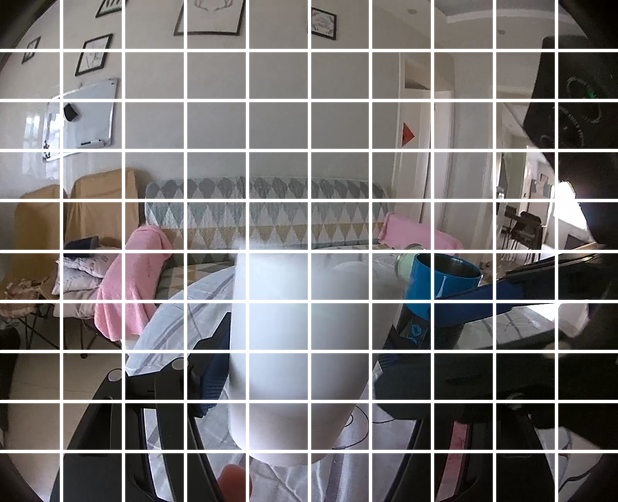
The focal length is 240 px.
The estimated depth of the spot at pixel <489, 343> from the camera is 218 mm.
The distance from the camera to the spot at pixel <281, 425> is 66 mm.
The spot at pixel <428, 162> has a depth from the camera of 2360 mm.
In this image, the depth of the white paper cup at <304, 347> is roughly 67 mm.
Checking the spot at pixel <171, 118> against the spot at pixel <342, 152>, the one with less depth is the spot at pixel <171, 118>.
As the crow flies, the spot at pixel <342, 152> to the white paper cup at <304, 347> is 1717 mm.
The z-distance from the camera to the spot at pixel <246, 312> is 77 mm.
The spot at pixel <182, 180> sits 1162 mm from the camera.
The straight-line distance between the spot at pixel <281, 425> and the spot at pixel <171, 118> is 1494 mm.
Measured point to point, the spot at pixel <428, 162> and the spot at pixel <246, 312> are 2935 mm apart.
